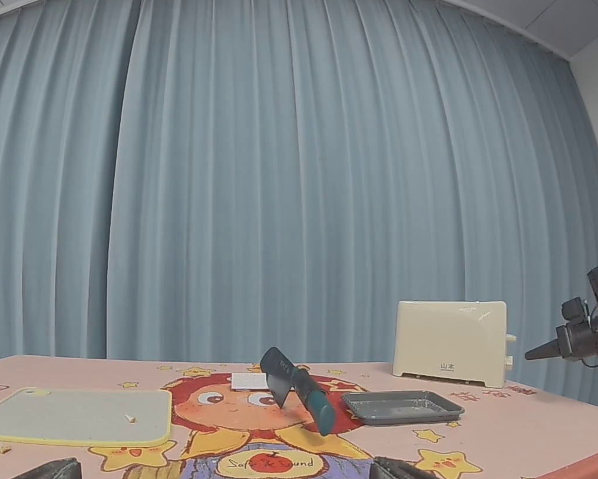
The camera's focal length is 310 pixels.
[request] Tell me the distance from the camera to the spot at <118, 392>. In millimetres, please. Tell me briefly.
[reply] Estimated at 362 millimetres.
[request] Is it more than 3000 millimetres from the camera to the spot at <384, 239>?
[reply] No
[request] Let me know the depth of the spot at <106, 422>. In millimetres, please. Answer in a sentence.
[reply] That's 253 millimetres.
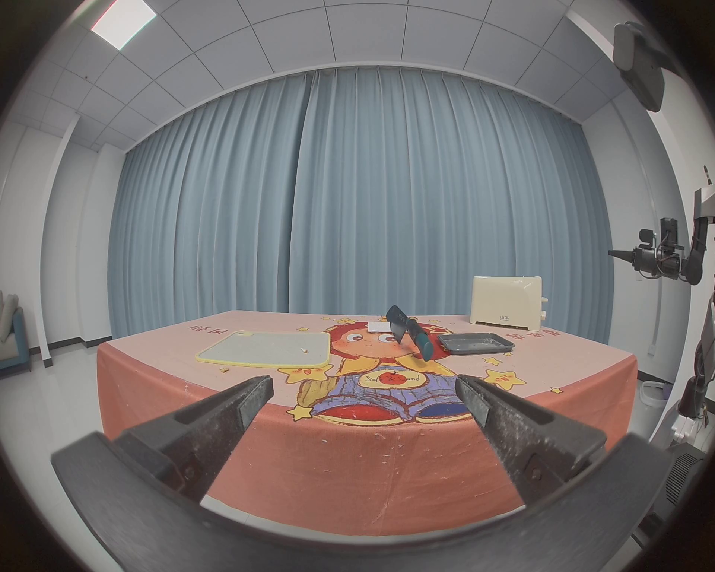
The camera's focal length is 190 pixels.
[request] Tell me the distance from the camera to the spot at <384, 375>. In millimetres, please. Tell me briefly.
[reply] Estimated at 272 millimetres.
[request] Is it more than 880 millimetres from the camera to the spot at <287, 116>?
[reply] Yes
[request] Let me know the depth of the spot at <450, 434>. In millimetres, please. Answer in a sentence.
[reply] That's 152 millimetres.
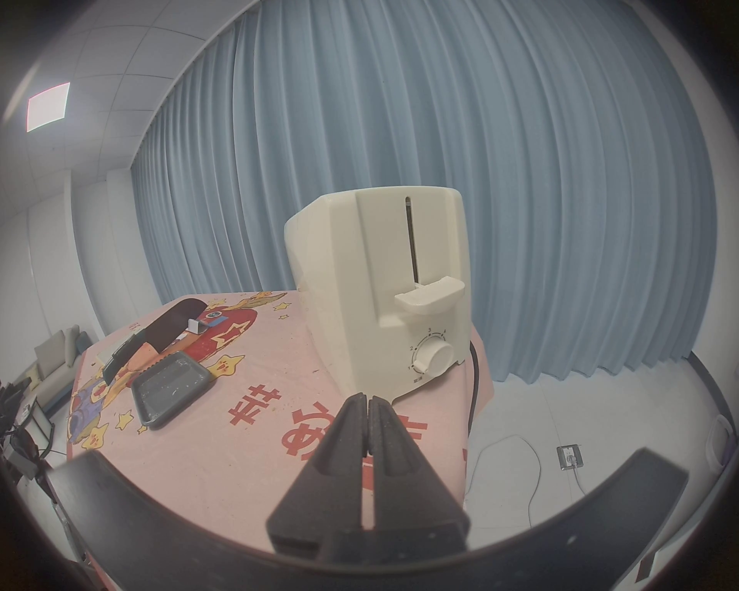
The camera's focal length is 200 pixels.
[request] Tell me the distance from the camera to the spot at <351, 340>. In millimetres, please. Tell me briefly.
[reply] Estimated at 121 millimetres.
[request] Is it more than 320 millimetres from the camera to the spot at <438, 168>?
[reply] Yes
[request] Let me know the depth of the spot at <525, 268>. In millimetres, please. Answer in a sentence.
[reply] That's 702 millimetres.
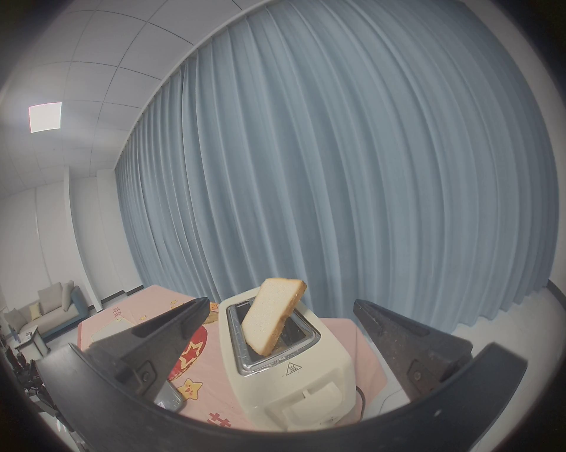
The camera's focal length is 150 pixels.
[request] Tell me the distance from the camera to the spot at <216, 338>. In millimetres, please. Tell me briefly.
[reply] Estimated at 338 millimetres.
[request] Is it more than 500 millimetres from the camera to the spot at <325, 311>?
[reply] Yes
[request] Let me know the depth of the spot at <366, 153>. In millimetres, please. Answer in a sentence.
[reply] That's 624 millimetres.
